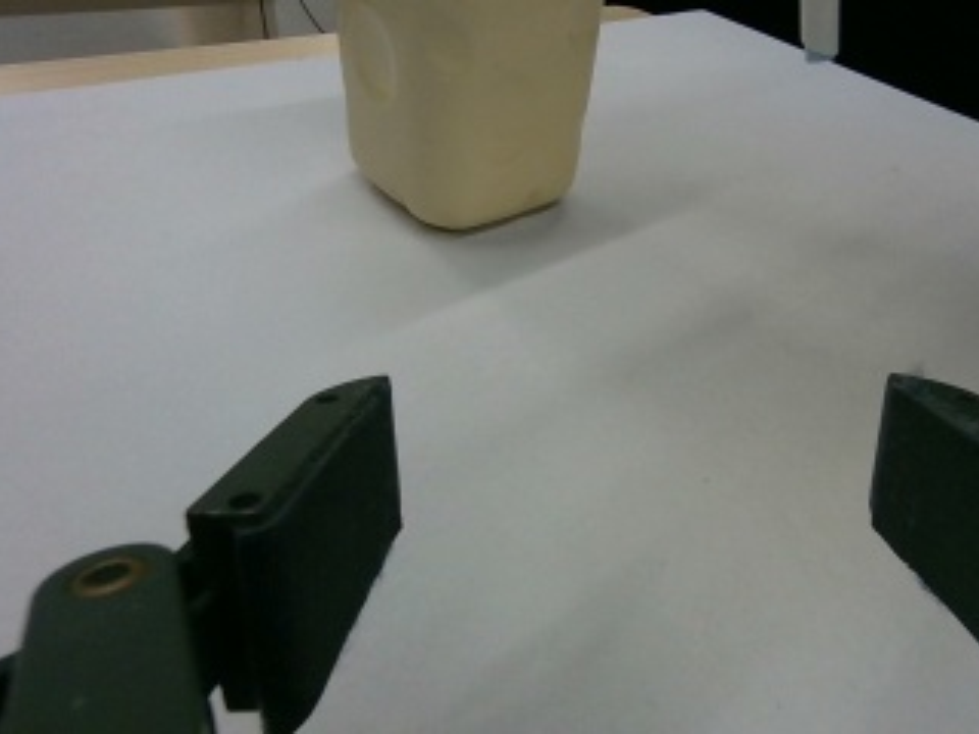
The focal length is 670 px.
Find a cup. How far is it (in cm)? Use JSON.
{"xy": [463, 99], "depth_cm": 23.4}
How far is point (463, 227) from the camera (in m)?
0.275
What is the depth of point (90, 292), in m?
0.223
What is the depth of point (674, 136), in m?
0.397
